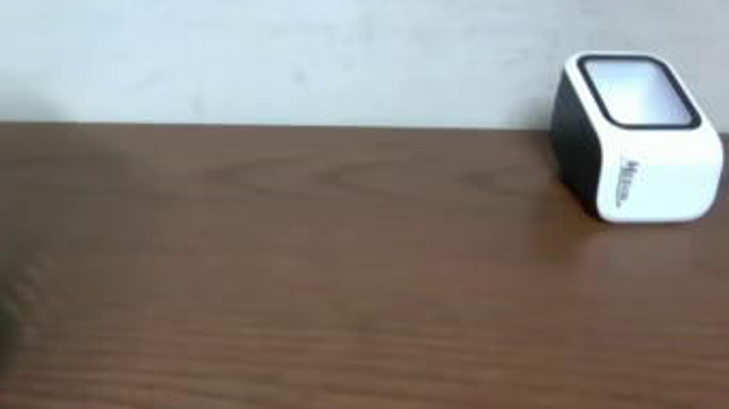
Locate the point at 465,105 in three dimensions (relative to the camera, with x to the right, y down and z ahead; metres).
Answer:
(0.086, -0.086, 0.620)

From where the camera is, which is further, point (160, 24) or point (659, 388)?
point (160, 24)

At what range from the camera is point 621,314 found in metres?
0.42

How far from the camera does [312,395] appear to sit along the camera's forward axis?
33.7 cm

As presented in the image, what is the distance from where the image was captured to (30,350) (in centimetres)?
34.4

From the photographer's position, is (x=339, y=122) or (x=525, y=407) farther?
(x=339, y=122)

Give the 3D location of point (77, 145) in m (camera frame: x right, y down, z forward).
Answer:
(-0.237, -0.049, 0.553)

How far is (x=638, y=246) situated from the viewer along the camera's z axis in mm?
485

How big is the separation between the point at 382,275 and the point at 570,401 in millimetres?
131

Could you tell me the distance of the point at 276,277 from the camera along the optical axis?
1.369 feet

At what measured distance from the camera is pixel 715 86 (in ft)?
2.14

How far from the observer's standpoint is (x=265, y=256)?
17.19 inches

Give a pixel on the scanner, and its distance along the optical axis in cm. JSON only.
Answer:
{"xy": [638, 141], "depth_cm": 47.5}

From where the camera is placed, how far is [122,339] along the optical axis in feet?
1.17

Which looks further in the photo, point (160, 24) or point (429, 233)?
point (160, 24)

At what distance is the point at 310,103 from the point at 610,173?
248 mm

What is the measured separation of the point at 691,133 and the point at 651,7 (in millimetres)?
165

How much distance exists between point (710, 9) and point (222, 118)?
1.379ft
